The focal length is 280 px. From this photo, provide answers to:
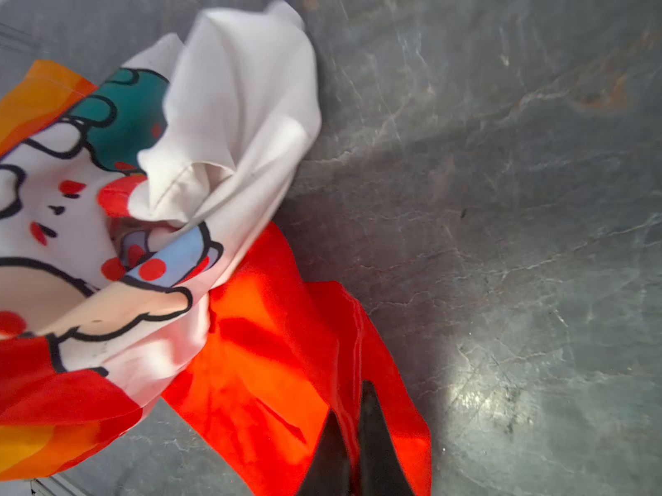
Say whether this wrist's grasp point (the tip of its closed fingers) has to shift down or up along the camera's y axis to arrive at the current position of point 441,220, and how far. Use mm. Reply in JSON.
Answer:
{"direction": "up", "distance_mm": 62}

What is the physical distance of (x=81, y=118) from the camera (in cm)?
16.7

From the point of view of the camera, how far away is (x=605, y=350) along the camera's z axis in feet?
0.41

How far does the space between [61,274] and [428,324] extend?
20.0 centimetres

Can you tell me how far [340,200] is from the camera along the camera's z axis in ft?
0.62

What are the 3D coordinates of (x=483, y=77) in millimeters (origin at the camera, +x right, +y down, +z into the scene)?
(80, -84, 138)

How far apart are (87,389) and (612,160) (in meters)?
0.28

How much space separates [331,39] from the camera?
0.589 feet

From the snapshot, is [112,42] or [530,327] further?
[112,42]

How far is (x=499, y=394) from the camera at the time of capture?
15.0cm

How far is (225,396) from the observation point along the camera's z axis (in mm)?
232

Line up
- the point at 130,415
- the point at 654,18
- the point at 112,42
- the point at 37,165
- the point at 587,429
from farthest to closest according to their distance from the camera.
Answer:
the point at 112,42, the point at 130,415, the point at 37,165, the point at 587,429, the point at 654,18

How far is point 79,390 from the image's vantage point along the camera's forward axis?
0.16 m

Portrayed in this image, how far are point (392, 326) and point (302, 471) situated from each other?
0.392ft

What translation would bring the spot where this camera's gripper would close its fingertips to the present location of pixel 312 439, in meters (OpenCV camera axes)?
(-0.018, 0.066, 0.087)

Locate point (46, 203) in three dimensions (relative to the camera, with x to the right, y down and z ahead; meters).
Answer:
(-0.147, -0.022, 0.157)

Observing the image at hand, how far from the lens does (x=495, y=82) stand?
0.14 m

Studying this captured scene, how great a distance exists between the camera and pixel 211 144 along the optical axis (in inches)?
5.79

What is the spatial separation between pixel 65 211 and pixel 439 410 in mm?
236

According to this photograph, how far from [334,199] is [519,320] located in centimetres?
12.8

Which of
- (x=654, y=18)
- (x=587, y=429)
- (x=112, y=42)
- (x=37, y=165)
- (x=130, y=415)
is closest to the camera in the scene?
(x=654, y=18)

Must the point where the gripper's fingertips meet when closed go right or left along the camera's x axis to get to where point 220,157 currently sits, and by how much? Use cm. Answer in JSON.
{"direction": "left", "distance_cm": 6.4}

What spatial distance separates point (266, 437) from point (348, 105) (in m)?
0.23

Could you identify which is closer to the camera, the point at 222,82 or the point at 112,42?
the point at 222,82

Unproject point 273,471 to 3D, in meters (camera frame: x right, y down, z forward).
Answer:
(-0.042, 0.155, 0.215)

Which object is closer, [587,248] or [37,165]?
[587,248]

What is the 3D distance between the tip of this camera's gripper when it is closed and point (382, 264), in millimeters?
94
